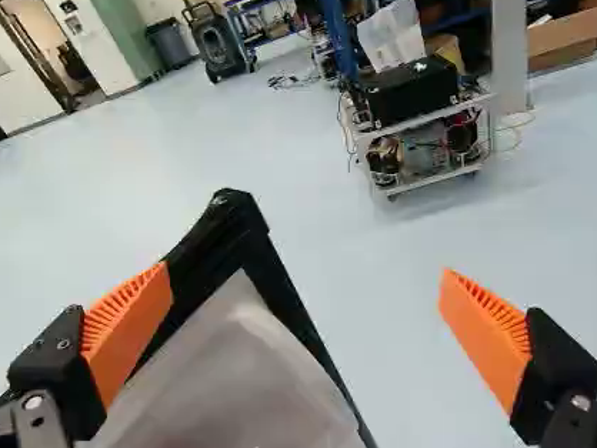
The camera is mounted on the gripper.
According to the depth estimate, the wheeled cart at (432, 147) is 4.3 ft from the camera.
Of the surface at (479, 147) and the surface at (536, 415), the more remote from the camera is the surface at (479, 147).
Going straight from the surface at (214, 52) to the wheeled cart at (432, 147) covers 12.6 ft.
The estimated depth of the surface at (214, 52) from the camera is 14.0 ft.
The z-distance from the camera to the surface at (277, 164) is 6.9 ft.
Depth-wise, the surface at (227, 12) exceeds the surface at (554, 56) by 7.3 ft.
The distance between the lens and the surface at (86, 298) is 5.5 ft.
